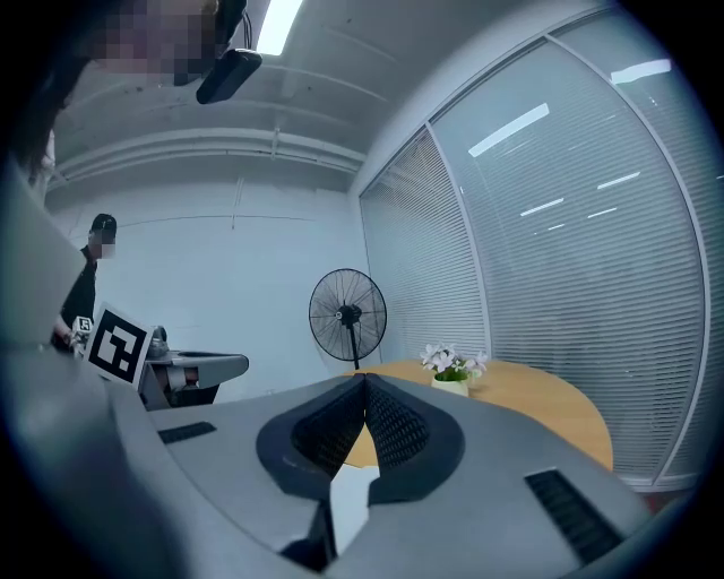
### Estimate the camera's range to the spot at <415, 186>.
1. 58 cm
2. 29 cm
3. 235 cm
4. 117 cm
4

### Estimate the camera's range to the spot at <250, 166>.
1. 79 cm
2. 159 cm
2

### Estimate the camera's range to the spot at <427, 271>.
1. 115 cm
2. 171 cm
3. 254 cm
1

### Estimate the camera's range to the spot at <234, 235>.
1. 142 cm
2. 74 cm
1

### Estimate the camera's range to the spot at <463, 269>.
1. 92 cm
2. 750 cm
3. 372 cm
4. 185 cm
1

### Estimate the camera's range to the spot at <242, 303>.
1. 138 cm
2. 265 cm
1

### The spot at <242, 303> and the spot at <234, 235>: distance?
1. 69 cm
2. 32 cm
1

